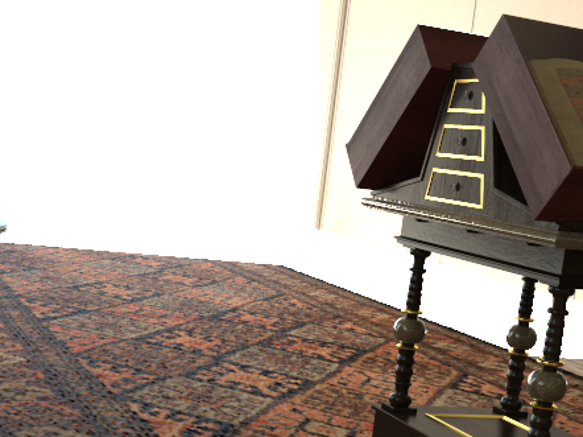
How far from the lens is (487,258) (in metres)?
4.81

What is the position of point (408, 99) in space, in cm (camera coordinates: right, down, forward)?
(51, -51, 515)

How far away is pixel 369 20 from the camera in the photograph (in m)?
20.4

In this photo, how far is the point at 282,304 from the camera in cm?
1029

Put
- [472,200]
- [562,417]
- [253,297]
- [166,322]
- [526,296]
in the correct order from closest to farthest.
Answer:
[472,200] → [526,296] → [562,417] → [166,322] → [253,297]

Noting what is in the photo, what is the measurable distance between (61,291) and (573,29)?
19.2 feet

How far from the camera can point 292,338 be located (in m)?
8.46

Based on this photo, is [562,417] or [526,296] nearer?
[526,296]

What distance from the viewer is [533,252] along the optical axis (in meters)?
4.52

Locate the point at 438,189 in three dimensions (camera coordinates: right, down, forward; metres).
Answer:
(0.63, -0.12, 5.02)

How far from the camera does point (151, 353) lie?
7224 millimetres

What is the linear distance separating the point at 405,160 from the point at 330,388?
183 centimetres

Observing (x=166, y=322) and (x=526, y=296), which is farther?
(x=166, y=322)

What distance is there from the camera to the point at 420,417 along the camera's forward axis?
214 inches

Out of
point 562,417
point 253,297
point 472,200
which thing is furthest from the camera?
point 253,297

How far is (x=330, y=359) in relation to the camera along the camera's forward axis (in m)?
7.74

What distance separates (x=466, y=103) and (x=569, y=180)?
948 mm

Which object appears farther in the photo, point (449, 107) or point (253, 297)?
point (253, 297)

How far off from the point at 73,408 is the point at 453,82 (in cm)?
234

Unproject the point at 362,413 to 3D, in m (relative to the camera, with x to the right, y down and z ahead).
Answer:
(0.38, 1.05, 6.20)

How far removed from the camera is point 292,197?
22.7 metres

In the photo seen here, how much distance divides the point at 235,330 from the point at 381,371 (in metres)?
1.41

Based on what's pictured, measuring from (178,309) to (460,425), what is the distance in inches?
166
